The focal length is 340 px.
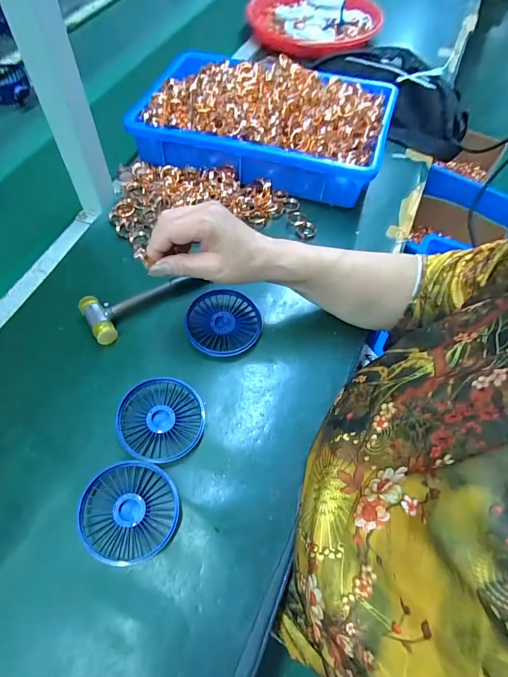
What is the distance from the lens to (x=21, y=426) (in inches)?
12.30

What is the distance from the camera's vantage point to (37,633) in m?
0.22

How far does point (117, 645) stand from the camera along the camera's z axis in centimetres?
22.4

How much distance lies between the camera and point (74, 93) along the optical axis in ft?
1.37

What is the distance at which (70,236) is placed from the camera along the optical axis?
47.7cm

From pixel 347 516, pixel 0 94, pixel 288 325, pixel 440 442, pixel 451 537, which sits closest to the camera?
pixel 451 537

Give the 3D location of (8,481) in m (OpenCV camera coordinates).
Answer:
(-0.241, 0.142, 0.285)

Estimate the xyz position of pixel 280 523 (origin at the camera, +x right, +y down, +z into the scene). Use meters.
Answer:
(0.023, 0.175, 0.290)

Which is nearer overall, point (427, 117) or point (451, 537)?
point (451, 537)

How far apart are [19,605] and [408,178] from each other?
754 millimetres

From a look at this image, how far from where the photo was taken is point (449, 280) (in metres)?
0.33

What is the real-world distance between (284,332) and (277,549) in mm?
239

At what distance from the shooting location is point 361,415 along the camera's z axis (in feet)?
0.86

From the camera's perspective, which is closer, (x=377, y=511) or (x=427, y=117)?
(x=377, y=511)

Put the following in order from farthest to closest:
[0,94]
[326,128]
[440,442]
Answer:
[0,94]
[326,128]
[440,442]

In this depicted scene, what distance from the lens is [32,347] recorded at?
0.37 meters

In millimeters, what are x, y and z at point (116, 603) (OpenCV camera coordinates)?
(-117, 227, 239)

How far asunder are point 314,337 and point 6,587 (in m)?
0.39

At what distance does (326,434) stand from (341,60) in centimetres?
65.9

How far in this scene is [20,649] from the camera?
0.695ft

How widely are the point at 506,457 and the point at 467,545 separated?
45 mm

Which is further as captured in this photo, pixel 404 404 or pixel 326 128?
pixel 326 128

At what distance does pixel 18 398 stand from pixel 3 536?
0.14m
